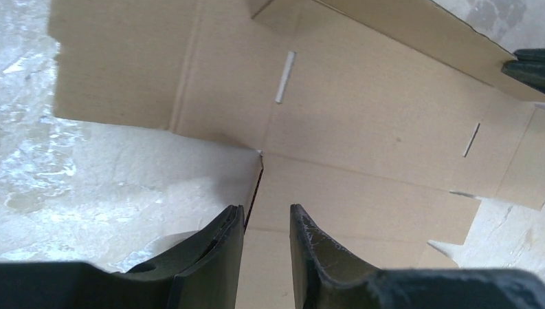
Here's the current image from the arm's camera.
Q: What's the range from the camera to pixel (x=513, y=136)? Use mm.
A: 251
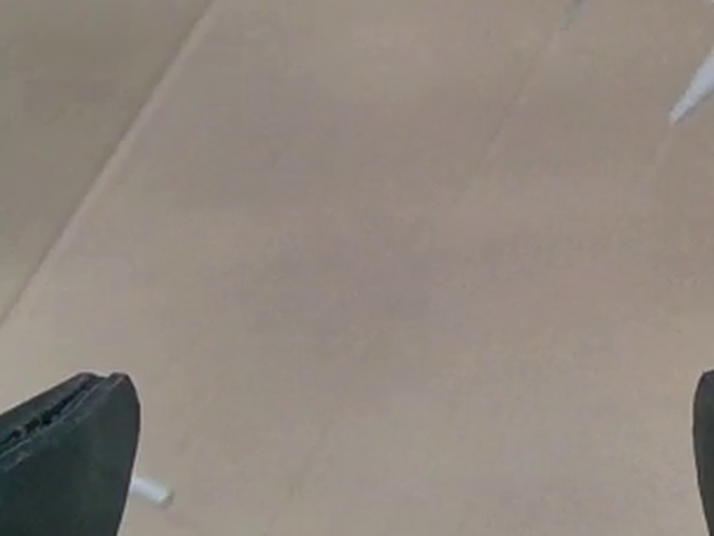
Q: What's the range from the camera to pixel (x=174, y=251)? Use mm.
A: 279
